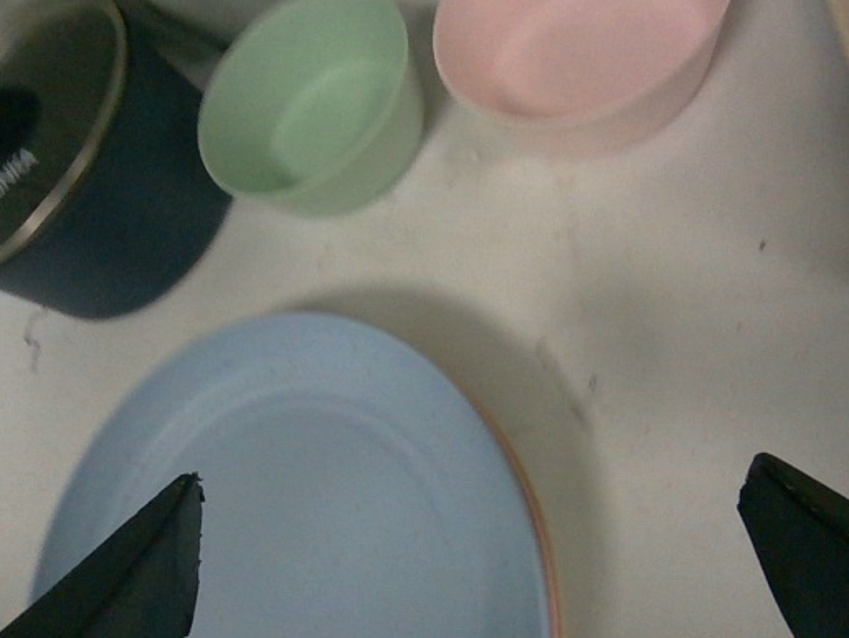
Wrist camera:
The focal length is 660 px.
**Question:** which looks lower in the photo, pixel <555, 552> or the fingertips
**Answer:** In the photo, pixel <555, 552> appears lower than the fingertips.

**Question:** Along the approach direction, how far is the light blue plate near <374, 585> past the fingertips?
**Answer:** The axial distance from the jaws to the light blue plate near <374, 585> is 9.4 centimetres.

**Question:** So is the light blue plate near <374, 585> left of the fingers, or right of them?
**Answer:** The light blue plate near <374, 585> lies to the gripper's left.

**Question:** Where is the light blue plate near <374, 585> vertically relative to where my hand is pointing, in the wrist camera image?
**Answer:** Aligning the fingers with the light blue plate near <374, 585>, as seen in the wrist camera, takes a vertical move of 14.3 centimetres down.

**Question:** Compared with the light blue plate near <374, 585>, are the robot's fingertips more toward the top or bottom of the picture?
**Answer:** The robot's fingertips are nearer the top of the picture than the light blue plate near <374, 585>.

